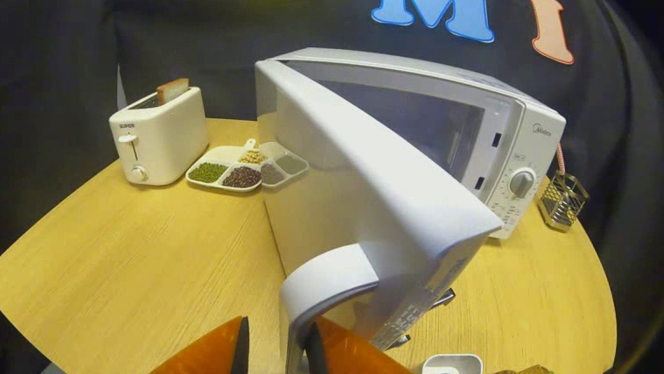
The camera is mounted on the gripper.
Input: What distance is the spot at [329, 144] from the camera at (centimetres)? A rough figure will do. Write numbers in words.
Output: fourteen centimetres
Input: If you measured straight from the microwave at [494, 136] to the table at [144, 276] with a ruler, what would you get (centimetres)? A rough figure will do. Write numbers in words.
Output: fifty centimetres
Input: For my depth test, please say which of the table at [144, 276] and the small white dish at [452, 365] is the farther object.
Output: the table
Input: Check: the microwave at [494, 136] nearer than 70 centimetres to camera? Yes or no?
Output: yes
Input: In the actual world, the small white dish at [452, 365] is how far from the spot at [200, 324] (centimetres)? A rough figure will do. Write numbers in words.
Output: twenty-seven centimetres
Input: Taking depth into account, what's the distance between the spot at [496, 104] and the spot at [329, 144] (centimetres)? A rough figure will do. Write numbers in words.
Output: twenty-eight centimetres
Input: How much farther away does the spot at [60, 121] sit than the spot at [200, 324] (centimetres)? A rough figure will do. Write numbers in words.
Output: thirty-one centimetres
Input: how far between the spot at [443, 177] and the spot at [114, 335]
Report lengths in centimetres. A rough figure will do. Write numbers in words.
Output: thirty-four centimetres
